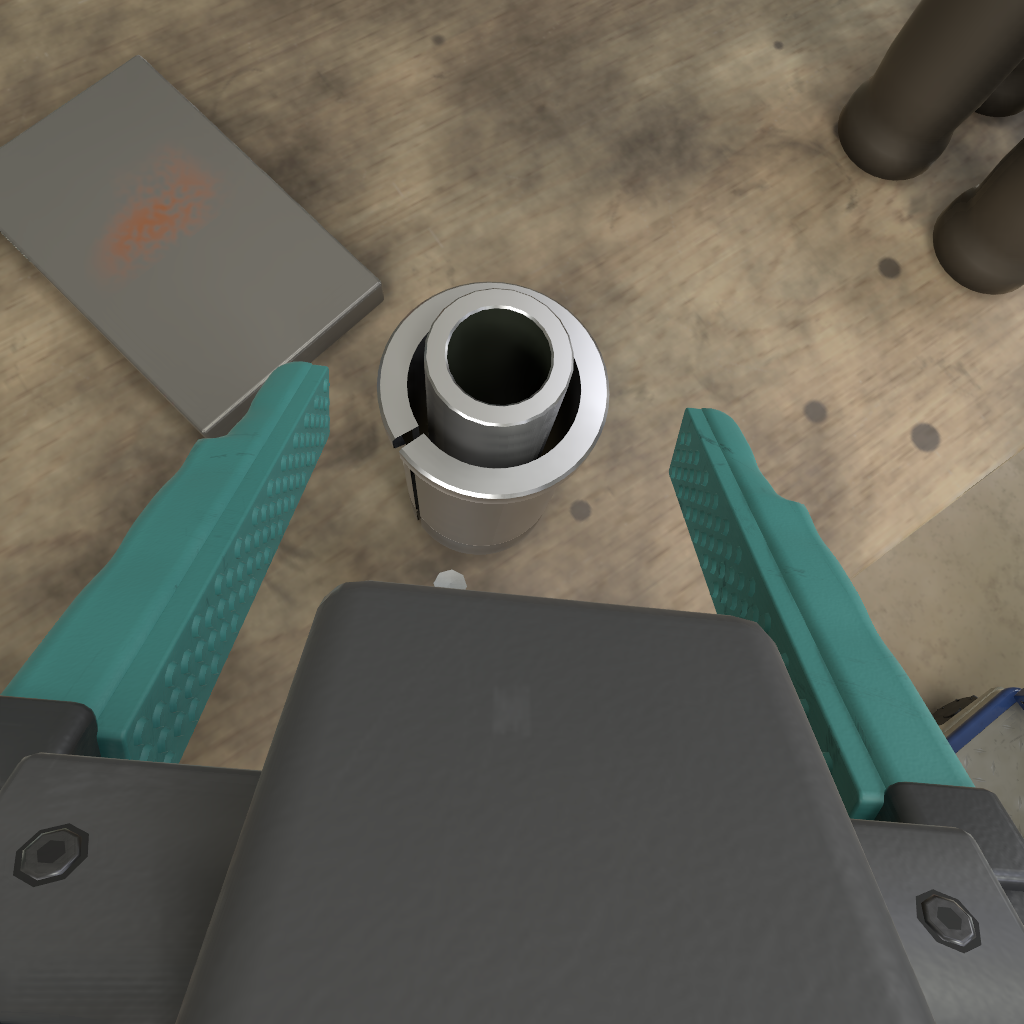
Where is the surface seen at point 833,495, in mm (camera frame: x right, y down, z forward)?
(144, -7, 340)

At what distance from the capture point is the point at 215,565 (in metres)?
0.101

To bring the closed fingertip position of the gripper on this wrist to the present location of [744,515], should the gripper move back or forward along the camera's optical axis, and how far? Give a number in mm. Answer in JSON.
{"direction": "back", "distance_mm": 39}

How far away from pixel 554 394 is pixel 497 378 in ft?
0.177

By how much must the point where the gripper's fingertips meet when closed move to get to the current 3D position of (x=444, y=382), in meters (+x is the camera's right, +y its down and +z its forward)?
(-0.016, -0.014, 0.030)

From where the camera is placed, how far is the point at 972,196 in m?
0.355

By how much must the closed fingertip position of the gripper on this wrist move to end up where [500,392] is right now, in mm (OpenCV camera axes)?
(-2, -21, 92)

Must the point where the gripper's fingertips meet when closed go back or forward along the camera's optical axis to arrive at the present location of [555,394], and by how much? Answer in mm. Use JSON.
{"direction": "forward", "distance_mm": 32}

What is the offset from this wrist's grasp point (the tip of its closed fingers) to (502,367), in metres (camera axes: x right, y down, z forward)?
(-0.002, -0.026, 0.073)

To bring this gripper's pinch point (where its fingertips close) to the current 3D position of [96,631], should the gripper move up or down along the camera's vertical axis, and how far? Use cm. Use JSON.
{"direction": "down", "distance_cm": 3.4}

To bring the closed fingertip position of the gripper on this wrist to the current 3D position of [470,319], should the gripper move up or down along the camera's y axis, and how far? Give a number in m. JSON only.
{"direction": "up", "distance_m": 0.032}

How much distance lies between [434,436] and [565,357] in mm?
54

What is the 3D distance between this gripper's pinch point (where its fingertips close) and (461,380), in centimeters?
7.9

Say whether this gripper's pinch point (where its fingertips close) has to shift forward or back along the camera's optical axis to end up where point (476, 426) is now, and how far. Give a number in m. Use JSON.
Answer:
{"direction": "forward", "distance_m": 0.032}

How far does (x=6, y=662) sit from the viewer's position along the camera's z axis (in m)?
0.293

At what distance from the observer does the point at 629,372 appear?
1.133 feet

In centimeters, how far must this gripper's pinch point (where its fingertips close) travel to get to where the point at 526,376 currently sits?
7.2

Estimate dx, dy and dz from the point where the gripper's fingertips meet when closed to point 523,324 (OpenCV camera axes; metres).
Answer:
(0.005, -0.032, 0.042)

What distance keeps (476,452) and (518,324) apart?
0.125 feet

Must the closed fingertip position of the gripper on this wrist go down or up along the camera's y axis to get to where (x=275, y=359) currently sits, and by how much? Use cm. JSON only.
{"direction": "up", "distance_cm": 4.3}
